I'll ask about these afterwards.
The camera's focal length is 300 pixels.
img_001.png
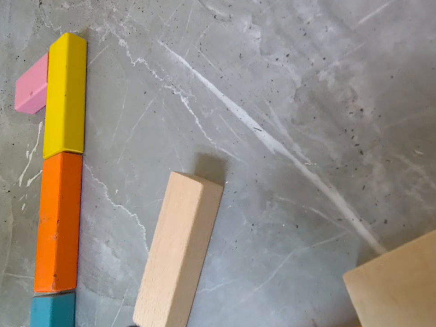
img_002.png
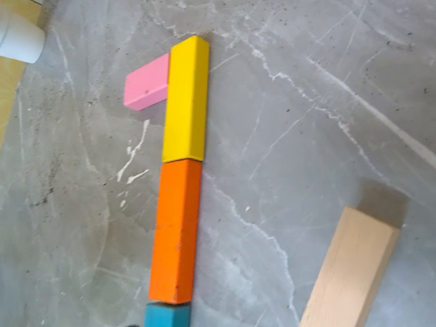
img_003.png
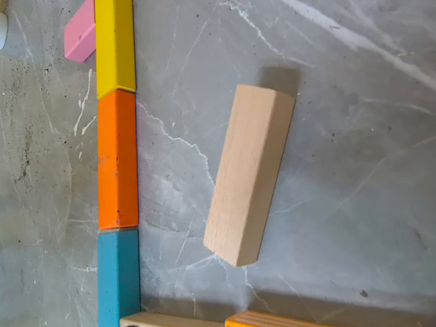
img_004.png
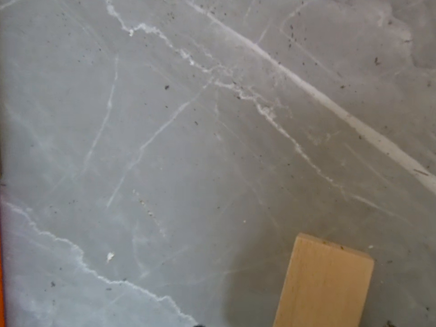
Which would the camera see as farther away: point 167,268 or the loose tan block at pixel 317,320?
point 167,268
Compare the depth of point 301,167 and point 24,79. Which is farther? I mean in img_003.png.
point 24,79
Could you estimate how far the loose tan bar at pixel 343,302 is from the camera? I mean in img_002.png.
130 mm
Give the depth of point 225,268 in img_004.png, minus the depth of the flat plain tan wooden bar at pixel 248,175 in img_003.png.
-23 mm
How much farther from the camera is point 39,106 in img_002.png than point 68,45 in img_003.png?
182 mm
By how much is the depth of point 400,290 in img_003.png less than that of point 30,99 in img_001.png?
213 mm
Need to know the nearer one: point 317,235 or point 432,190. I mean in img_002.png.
point 432,190
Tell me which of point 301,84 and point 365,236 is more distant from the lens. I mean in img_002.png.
point 301,84
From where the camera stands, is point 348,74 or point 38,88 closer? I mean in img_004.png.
point 348,74
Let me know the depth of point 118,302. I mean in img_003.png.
212 mm
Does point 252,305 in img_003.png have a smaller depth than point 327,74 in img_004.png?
no
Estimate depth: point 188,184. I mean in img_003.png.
193 mm
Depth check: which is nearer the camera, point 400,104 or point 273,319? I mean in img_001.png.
point 400,104
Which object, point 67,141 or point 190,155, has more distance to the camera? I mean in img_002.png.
point 67,141
